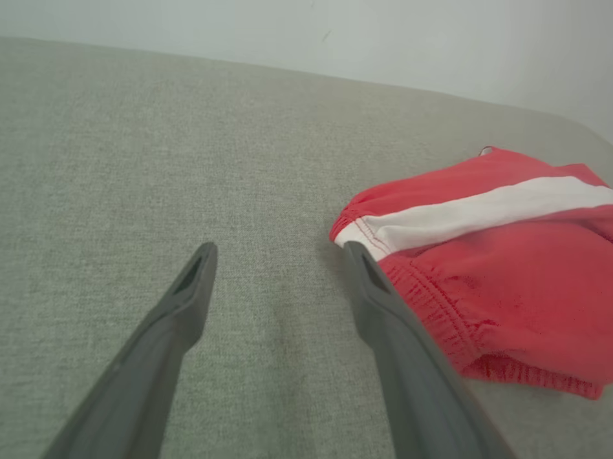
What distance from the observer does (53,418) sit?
0.10 meters

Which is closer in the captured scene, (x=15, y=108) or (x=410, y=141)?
(x=15, y=108)

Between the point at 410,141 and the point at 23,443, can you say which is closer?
the point at 23,443

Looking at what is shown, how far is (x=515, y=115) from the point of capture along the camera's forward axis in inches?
17.73

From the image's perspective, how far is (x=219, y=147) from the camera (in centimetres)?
21.6

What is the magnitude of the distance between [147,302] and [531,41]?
771 mm

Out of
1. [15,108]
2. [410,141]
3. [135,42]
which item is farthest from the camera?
[135,42]

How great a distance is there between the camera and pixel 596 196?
20.3cm

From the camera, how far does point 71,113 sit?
20.1cm

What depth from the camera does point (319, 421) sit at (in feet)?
0.42

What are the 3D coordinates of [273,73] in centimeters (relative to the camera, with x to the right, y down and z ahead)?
(-3.4, -16.5, 33.6)

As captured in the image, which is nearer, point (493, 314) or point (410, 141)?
point (493, 314)

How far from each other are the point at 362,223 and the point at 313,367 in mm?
73

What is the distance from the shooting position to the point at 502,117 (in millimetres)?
422

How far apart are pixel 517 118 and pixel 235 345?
478 mm

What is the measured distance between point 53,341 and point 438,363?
0.14m

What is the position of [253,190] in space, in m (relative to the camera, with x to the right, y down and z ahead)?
(-0.033, -0.024, 0.196)

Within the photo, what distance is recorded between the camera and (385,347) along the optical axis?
7.6 centimetres

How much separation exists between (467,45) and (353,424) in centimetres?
66.1

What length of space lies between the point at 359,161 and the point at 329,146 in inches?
1.03

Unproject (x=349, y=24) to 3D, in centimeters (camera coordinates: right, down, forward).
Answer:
(6.7, -32.4, 51.0)

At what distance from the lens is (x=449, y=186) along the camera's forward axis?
189 millimetres

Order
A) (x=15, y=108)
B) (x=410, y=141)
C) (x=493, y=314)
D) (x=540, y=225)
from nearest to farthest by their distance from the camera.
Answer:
1. (x=493, y=314)
2. (x=540, y=225)
3. (x=15, y=108)
4. (x=410, y=141)
